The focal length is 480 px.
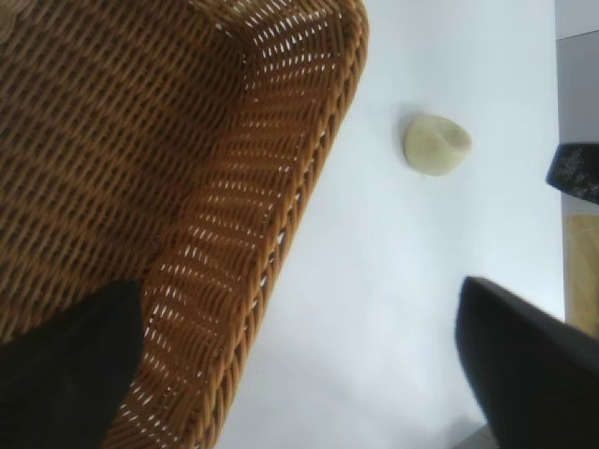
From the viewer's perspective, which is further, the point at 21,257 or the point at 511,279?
the point at 511,279

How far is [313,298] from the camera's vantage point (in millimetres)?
379

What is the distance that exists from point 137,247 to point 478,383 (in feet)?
0.701

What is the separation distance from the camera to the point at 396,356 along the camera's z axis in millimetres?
453

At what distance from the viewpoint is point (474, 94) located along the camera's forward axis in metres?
0.503

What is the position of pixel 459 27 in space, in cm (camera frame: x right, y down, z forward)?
(15.1, -18.0, 47.6)

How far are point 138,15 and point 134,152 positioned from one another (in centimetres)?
7.5

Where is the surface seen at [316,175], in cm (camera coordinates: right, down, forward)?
(0.6, -1.8, 24.6)

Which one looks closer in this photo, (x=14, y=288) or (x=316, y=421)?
(x=14, y=288)

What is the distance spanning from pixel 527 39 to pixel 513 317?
1.832ft

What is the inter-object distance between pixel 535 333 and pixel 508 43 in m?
0.526

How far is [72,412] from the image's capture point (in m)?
0.090

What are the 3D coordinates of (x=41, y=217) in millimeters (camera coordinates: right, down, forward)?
(-132, 3, 246)

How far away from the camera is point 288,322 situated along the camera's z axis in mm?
366

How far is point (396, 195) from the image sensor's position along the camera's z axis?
434 mm

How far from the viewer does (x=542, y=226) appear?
2.061ft

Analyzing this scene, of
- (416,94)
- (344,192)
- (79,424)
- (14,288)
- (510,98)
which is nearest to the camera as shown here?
(79,424)

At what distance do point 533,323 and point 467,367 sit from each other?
0.100ft

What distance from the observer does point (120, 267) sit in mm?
272

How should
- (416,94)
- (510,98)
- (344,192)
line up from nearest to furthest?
(344,192) < (416,94) < (510,98)

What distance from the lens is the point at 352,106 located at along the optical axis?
1.293 feet

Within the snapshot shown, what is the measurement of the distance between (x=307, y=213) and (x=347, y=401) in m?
0.171

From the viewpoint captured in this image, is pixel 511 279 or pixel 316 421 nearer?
pixel 316 421
